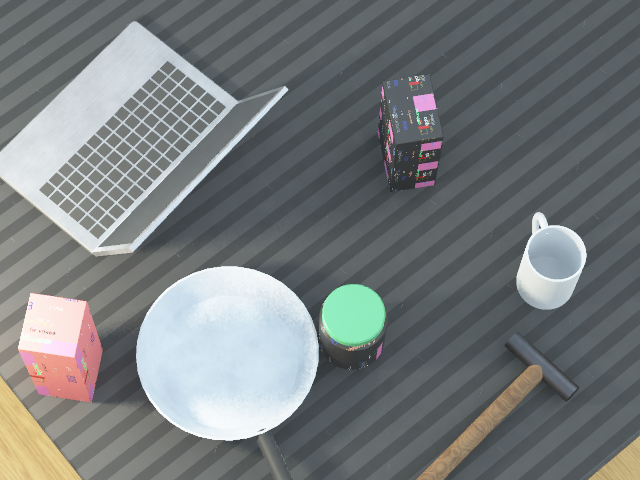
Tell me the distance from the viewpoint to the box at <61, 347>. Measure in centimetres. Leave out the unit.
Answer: 219
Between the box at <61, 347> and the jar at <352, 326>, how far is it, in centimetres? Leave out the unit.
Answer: 37
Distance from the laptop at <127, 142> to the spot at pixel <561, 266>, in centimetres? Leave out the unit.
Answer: 62
